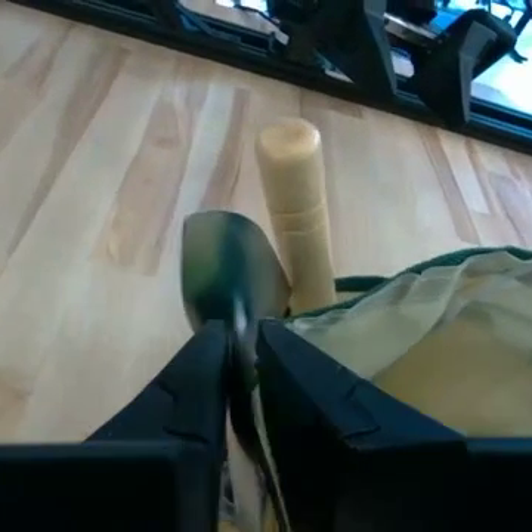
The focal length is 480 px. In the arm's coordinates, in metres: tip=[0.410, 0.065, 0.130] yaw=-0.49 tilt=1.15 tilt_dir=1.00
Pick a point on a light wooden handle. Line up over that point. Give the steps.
Light wooden handle: at (296, 200)
Where the gripper would land: below the image
Offset right in the image: about 0.011 m
Offset up in the image: about 0.037 m
Image right, in the arm's axes = (cos(yaw), sin(yaw)) = (cos(-0.49), sin(-0.49)) = (0.882, -0.471)
Image up, in the arm's axes = (-sin(yaw), cos(yaw)) = (0.471, 0.882)
Move = offset right * image right + offset up * image up = 0.011 * (0.882, -0.471) + 0.037 * (0.471, 0.882) = (0.027, 0.027) m
Target = tip + move = (0.410, 0.065) + (0.027, 0.027) = (0.437, 0.092) m
Distance to move = sqrt(0.027^2 + 0.027^2) = 0.038 m
Lined up before moving (within 0.02 m)? 0.038 >= 0.02, so no
